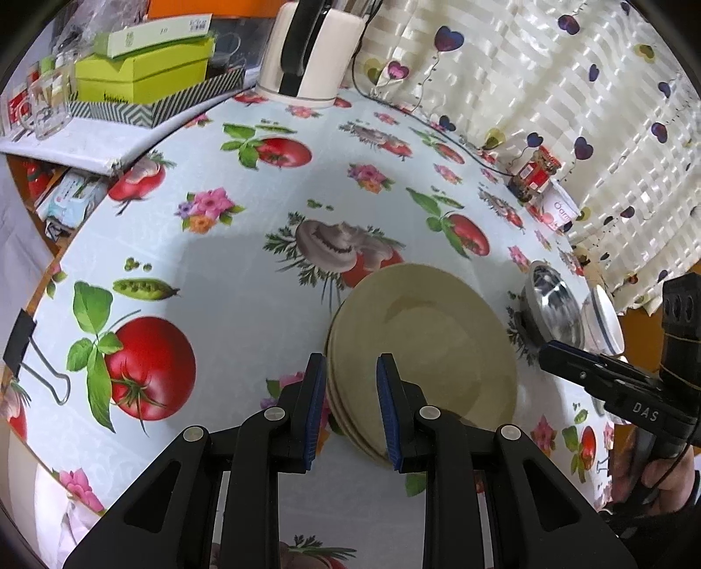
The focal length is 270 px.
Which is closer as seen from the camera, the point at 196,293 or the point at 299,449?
the point at 299,449

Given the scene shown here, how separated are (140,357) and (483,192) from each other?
1.652 feet

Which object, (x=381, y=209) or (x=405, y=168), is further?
(x=405, y=168)

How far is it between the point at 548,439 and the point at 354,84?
702 mm

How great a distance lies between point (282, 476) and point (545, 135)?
76.2 centimetres

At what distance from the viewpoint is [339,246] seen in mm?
224

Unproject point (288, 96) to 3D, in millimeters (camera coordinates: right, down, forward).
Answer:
(-92, -305, 328)

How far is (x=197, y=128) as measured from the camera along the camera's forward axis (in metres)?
0.244

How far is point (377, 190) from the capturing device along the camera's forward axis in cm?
28.4

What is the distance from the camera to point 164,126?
23.5cm

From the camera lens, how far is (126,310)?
136 mm

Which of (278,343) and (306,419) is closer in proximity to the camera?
(306,419)

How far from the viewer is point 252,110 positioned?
0.982ft

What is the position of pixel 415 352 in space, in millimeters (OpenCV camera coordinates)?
(44, 39, 174)

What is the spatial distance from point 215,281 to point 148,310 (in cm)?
5.3

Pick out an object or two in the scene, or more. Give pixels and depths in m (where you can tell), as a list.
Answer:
- bench [246, 307]: 0.171 m
- white bowl [607, 315]
- plates [421, 350]: 0.176 m

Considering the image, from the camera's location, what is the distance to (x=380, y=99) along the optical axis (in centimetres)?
50.0

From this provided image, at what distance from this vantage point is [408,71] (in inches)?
17.19
